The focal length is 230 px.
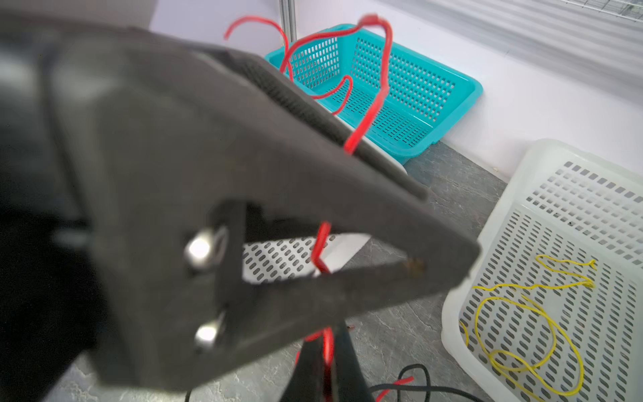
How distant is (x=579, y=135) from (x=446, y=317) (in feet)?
1.228

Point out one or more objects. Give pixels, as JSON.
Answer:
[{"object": "red cable", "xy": [378, 102]}, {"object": "yellow cable", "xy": [515, 306]}]

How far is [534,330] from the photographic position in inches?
11.11

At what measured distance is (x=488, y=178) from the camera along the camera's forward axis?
425mm

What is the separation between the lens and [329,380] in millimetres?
65

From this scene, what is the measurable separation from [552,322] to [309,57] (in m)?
0.590

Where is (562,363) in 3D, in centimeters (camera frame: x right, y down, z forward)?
(27.9, 18.8, 26.4)

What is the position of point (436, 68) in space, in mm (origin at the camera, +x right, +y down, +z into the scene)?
(219, -229, 442)

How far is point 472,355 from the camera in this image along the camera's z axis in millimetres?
184

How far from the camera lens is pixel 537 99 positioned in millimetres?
365

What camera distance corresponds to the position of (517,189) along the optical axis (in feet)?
0.919

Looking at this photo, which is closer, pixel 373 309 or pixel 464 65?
pixel 373 309

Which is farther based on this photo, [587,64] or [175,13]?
[175,13]

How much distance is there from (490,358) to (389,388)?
0.121m

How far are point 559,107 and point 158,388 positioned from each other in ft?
1.738

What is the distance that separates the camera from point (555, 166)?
0.337 m

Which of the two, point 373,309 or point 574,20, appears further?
point 574,20

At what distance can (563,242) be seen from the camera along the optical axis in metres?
0.350
